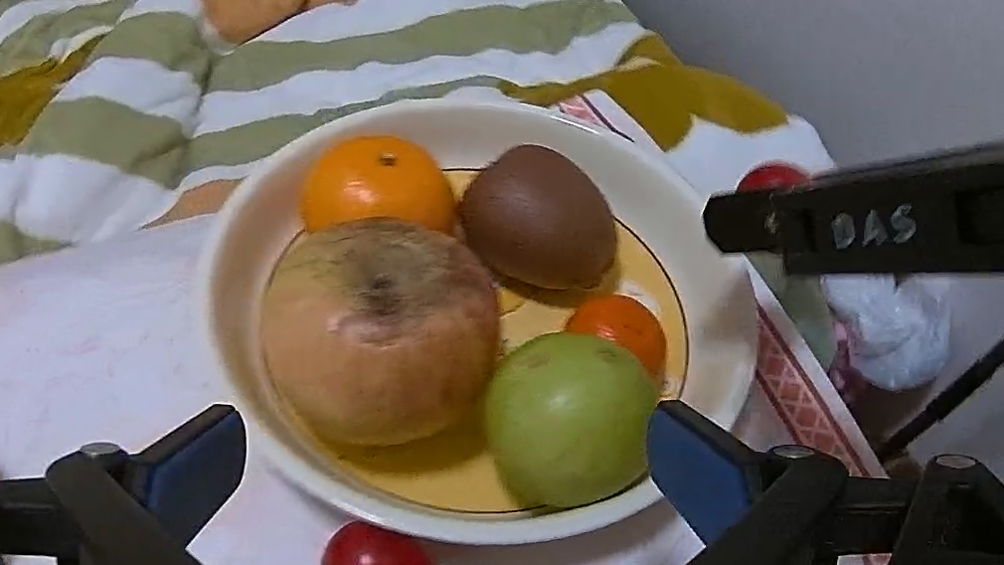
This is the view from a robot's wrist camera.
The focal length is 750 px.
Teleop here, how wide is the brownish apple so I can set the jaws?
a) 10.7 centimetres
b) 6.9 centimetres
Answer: b
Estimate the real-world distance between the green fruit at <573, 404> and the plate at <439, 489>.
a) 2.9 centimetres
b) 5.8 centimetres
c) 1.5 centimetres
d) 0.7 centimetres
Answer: b
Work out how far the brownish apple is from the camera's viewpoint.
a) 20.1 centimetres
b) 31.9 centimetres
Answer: a
